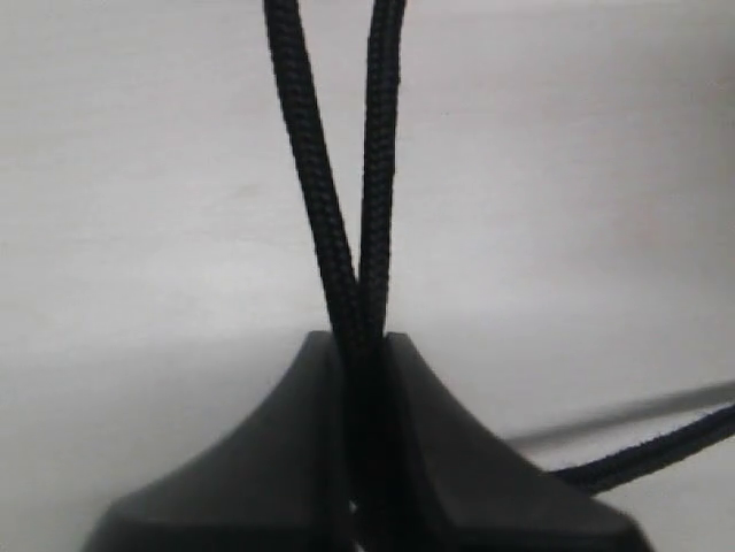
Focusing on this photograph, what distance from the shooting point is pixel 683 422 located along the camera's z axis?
193 mm

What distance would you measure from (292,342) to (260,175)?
0.059 meters

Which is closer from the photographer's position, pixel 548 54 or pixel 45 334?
pixel 45 334

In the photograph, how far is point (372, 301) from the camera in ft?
0.389

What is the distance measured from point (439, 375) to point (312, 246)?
6.2cm

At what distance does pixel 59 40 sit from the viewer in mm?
204

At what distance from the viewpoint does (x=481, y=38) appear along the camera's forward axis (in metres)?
0.211

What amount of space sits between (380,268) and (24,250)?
0.453 feet

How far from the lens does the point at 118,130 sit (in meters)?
0.200

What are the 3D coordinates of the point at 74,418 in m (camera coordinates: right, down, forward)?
(-0.095, 0.054, 0.186)

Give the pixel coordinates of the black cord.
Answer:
(304, 151)

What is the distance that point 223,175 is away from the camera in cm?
19.9

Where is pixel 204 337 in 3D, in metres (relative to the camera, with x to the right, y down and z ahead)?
(-0.054, 0.029, 0.191)

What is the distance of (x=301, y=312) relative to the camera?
0.635 ft

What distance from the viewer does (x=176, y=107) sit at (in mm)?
202

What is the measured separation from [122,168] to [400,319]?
0.361 feet
